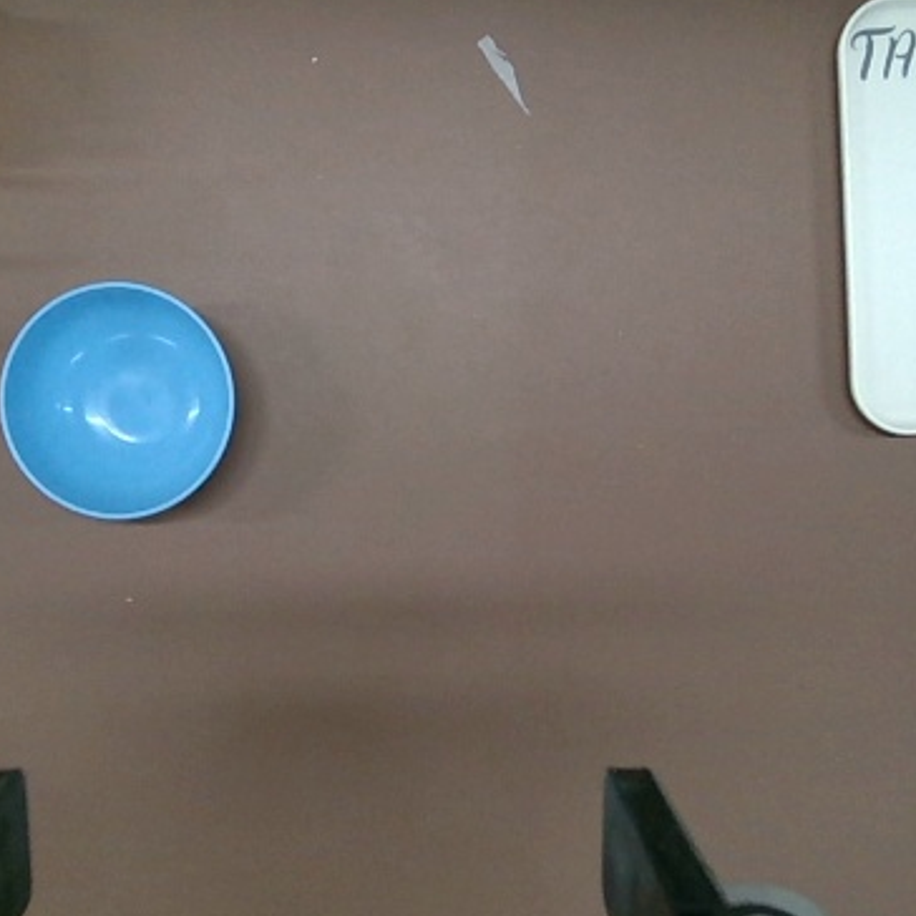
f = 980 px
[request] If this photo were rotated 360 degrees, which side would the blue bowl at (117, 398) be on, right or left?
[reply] left
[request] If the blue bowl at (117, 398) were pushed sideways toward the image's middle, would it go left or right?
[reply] right
